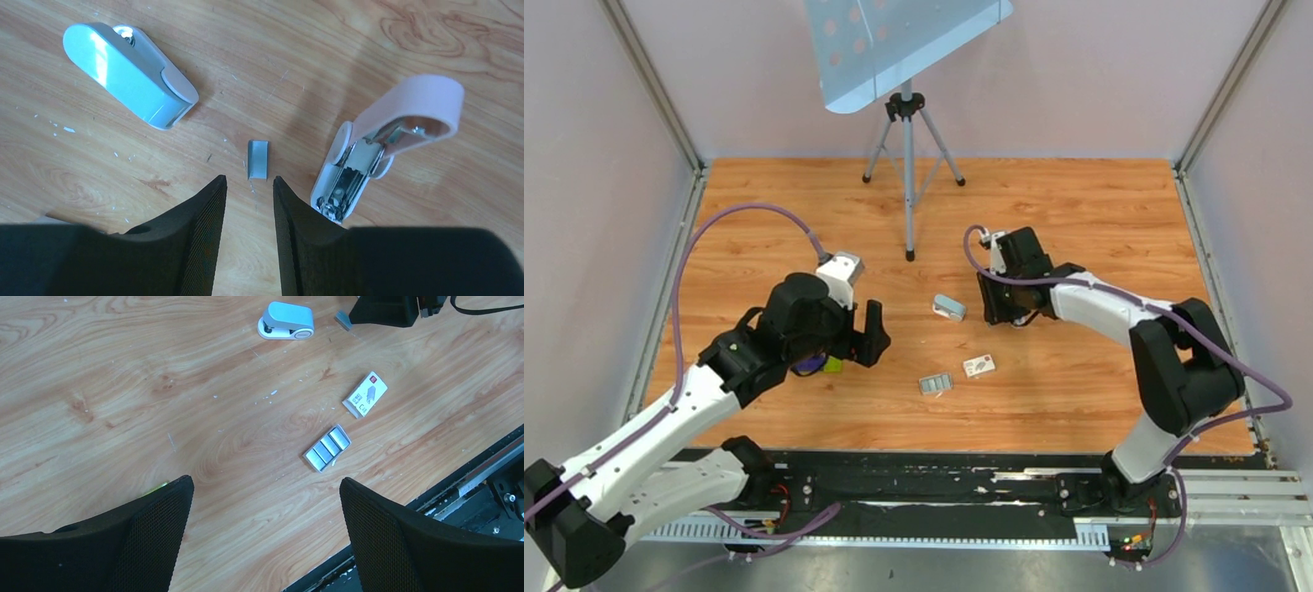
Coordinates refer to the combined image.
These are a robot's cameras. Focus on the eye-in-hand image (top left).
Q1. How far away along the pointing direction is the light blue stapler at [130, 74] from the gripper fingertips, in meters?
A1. 0.031 m

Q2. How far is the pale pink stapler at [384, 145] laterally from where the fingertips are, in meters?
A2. Right by 0.071 m

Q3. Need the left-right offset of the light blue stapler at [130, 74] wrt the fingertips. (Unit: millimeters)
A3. Left by 59 mm

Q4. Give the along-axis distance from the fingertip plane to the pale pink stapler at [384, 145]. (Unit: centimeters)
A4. 0.9 cm

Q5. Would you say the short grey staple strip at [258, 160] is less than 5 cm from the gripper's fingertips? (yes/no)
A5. Yes

